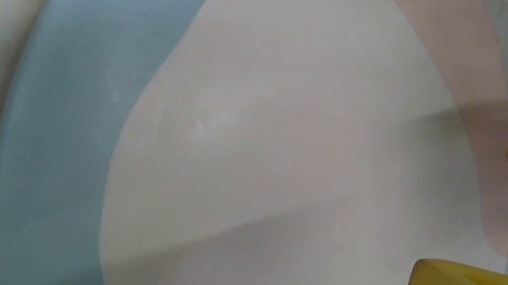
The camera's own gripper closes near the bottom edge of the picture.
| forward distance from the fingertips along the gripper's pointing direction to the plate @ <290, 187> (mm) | 49 |
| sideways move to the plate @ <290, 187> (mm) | 30 to the right |
